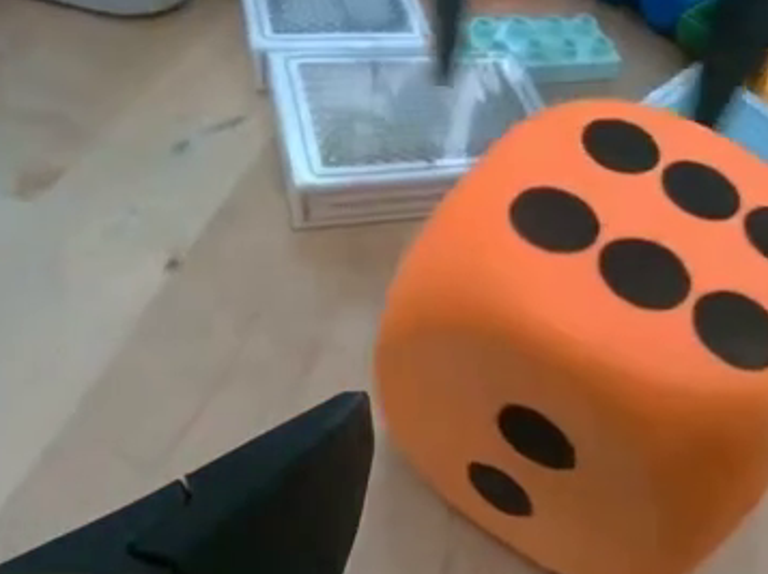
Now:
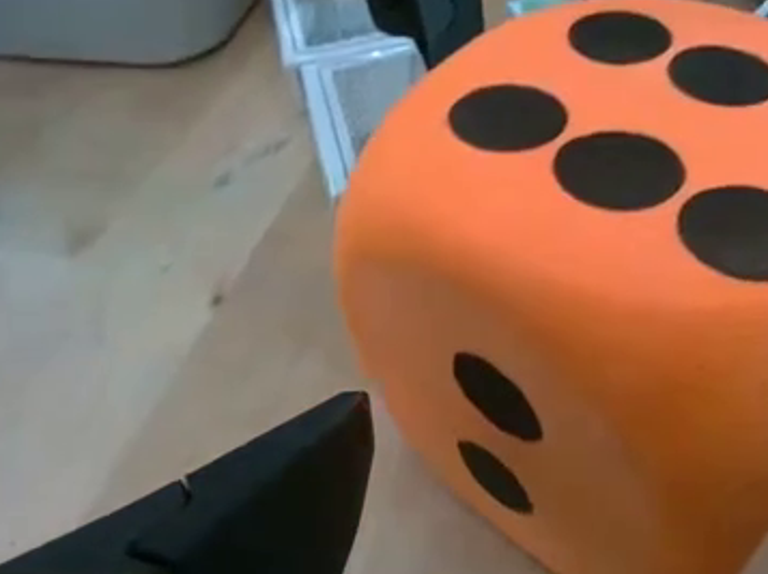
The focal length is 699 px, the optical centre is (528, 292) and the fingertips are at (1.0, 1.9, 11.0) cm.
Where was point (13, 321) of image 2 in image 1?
out of view
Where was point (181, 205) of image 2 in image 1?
[137, 165]
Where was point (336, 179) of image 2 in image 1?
[301, 172]
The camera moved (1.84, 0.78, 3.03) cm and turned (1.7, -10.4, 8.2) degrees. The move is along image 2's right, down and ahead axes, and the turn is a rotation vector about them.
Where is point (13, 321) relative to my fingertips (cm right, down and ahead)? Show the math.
Match in image 1: out of view, so can't triangulate
Depth by eye ≈ 18.0 cm
Right of the camera = (x - centre x) × depth / focal length = (13 - 528) × 18.0 / 699 = -13.3 cm
Down from the camera = (y - centre y) × depth / focal length = (321 - 292) × 18.0 / 699 = 0.7 cm
Offset = (right, down, depth) - fingertips = (-13.3, 0.7, 18.0) - (1.0, 1.9, 11.0) = (-14.3, -1.2, 7.0) cm
Is that point where the fingertips would close? no
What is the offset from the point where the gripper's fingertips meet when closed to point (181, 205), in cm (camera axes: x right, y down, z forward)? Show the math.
Match in image 1: (137, 165)
Lens distortion: small
Corrected for the turn = (137, 165) rotated by (-1.7, 10.4, -8.2) degrees = (279, 239)
Disparity in x = 279 - 181 = 98 px
Pixels from centre = 279 - 528 = -249 px
Depth = (focal length × move right - pixels from centre × move ahead) / disparity = (699 × 1.84 - (-249) × 3.03) / 98 = (1286.16 - (-754.47)) / 98 = 2040.63 / 98 = 20.8 cm
Right of the camera = (x - centre x) × depth / focal length = (181 - 528) × 20.8 / 699 = -10.3 cm
Down from the camera = (y - centre y) × depth / focal length = (205 - 292) × 20.8 / 699 = -2.6 cm
Offset = (right, down, depth) - fingertips = (-10.3, -2.6, 20.8) - (1.0, 1.9, 11.0) = (-11.3, -4.5, 9.8) cm
Is that point where the fingertips would close? no
